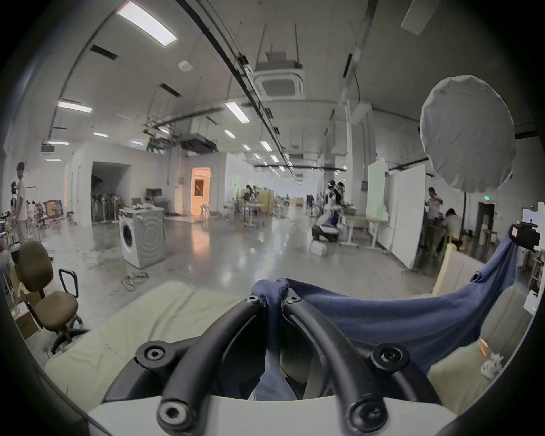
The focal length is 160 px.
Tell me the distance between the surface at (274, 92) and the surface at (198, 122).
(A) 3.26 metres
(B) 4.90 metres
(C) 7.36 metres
B
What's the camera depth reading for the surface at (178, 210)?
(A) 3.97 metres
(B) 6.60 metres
B
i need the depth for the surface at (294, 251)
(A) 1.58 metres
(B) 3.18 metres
B
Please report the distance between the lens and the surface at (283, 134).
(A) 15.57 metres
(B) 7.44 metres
B
